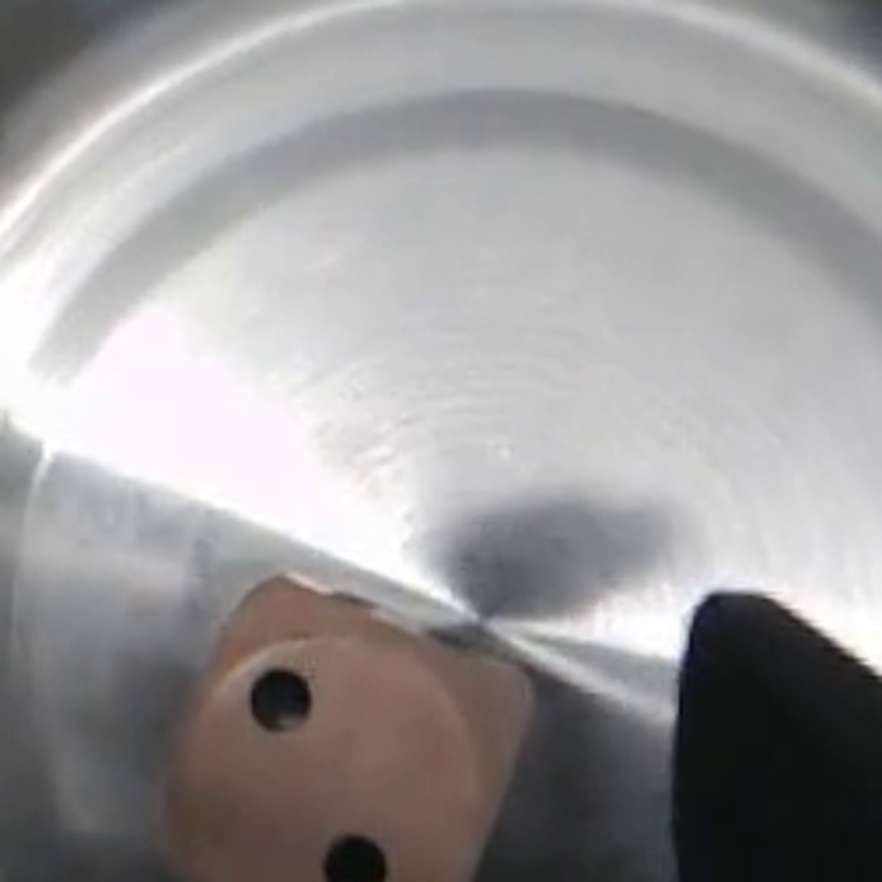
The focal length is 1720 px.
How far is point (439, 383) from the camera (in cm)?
18.1
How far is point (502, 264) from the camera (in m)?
0.182
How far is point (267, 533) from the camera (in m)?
0.182
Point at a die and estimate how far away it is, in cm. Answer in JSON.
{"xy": [341, 775], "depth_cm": 14.9}
